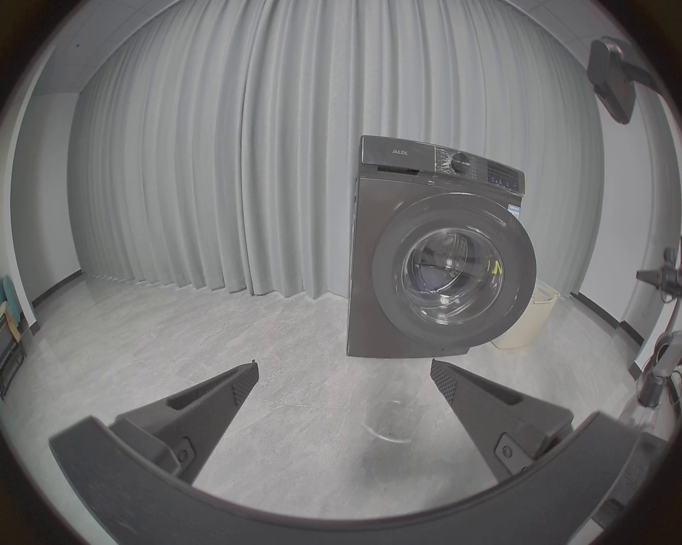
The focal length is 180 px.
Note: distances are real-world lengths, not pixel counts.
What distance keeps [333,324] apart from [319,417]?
51.9 cm

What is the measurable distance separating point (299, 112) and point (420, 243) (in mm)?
962

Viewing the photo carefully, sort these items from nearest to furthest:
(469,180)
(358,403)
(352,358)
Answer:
(469,180)
(358,403)
(352,358)

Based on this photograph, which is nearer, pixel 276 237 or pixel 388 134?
pixel 388 134

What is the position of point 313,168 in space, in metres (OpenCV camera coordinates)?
(-0.144, -0.563, 0.909)

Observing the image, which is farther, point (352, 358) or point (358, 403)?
point (352, 358)

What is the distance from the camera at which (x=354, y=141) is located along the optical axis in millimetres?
847

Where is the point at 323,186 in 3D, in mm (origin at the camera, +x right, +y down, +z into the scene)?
(-100, -489, 994)

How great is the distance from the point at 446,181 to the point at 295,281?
1.032 meters

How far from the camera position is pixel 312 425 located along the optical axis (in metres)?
0.499

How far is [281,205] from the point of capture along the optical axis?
3.246ft

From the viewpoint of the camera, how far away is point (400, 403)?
573 millimetres

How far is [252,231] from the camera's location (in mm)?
1040

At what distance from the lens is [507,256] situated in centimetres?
38.0

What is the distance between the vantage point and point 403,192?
0.492 metres

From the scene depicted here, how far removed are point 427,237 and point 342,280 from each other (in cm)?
75.1

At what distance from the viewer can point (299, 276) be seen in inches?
48.51

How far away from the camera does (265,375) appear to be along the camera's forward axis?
2.189 ft

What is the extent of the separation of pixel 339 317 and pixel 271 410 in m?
0.619

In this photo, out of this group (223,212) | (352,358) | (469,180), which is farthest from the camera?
(223,212)

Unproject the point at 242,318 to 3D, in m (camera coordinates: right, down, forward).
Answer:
(-0.574, 0.274, 0.992)

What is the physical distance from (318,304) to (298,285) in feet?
0.664

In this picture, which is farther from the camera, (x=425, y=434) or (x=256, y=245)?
(x=256, y=245)
